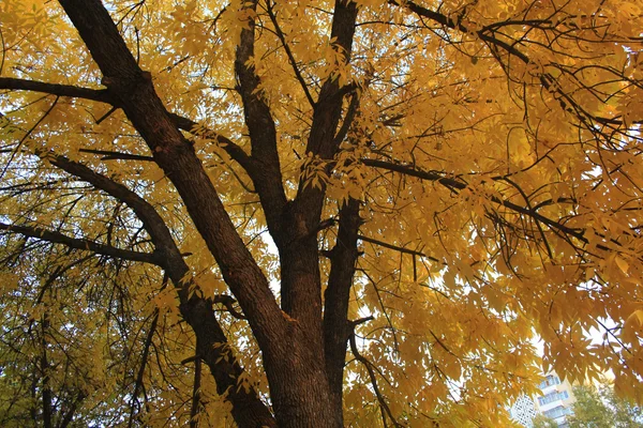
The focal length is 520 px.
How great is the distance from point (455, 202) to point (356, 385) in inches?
73.7

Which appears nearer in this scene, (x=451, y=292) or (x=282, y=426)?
(x=282, y=426)

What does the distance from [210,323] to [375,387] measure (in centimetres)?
108

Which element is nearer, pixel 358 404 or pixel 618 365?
pixel 618 365

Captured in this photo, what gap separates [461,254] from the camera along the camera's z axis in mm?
3336

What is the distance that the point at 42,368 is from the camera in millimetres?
6207

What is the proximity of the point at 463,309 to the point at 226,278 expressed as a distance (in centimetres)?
184

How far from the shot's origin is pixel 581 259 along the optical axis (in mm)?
2471

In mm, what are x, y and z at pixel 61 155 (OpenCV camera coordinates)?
(-1756, -395, 3480)

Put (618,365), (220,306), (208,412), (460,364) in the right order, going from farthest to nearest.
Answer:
(220,306)
(460,364)
(208,412)
(618,365)

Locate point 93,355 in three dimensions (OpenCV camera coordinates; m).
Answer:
(-2.62, 1.63, 5.92)

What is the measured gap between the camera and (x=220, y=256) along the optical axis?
2676 millimetres

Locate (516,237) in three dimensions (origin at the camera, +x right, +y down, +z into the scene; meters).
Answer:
(1.08, 0.13, 2.86)

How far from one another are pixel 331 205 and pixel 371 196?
0.82 metres

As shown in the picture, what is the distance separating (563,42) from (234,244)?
82.2 inches

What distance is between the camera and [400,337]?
3814 millimetres

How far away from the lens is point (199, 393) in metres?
3.23

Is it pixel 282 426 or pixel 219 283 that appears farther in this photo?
pixel 219 283

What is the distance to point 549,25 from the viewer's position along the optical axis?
8.00 feet

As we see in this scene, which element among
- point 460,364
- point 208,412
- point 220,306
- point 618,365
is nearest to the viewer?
point 618,365

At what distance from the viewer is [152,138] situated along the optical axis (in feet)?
8.98

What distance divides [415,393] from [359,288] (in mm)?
1477

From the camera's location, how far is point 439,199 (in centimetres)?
291
